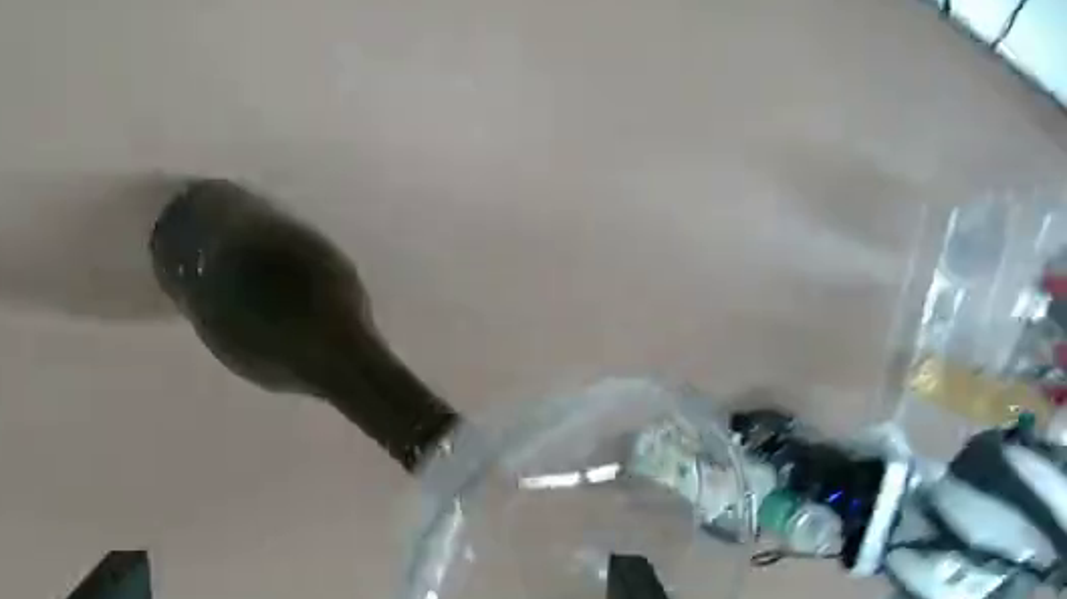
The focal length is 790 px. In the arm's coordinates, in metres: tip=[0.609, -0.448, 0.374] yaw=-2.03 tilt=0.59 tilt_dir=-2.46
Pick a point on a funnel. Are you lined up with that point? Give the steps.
Funnel: pixel (553, 563)
Going straight down, the gripper lands at: (89, 206)
Gap right in the picture ≈ 0.059 m
Gap up in the picture ≈ -0.036 m
Picture right, in the arm's axes = (cos(yaw), sin(yaw)) = (cos(-2.03), sin(-2.03)) = (-0.443, -0.896)
Picture up, in the arm's axes = (-sin(yaw), cos(yaw)) = (0.896, -0.443)
Move = gap right × picture right + gap up × picture up = 0.059 × (-0.443, -0.896) + (-0.036) × (0.896, -0.443) = (-0.058, -0.037) m
Target = tip + move = (0.609, -0.448) + (-0.058, -0.037) = (0.551, -0.485) m
Length of the move = √((-0.058)² + (-0.037)²) = 0.069 m
Lined up (within 0.02 m)? 0.069 ≥ 0.02, so no
